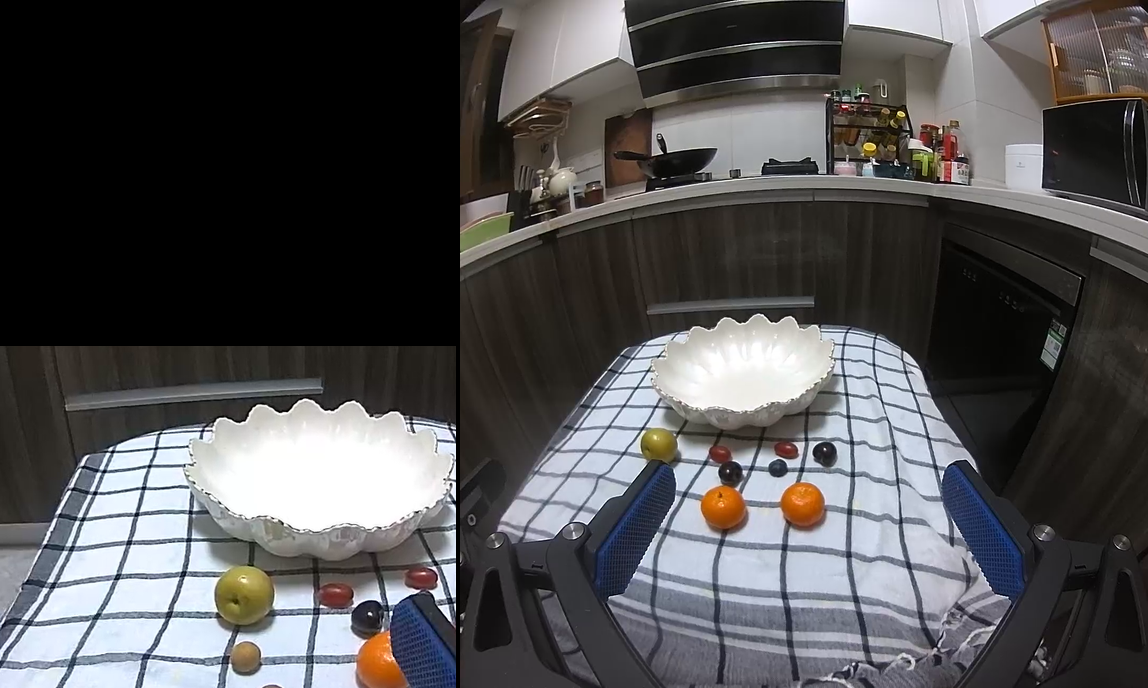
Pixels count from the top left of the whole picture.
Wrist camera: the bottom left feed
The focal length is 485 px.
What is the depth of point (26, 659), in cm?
34.9
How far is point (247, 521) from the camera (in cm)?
41.0
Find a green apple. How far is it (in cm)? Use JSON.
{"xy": [244, 594], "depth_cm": 36.0}
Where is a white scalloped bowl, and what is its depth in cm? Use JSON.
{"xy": [319, 483], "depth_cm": 55.3}
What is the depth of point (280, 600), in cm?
39.9
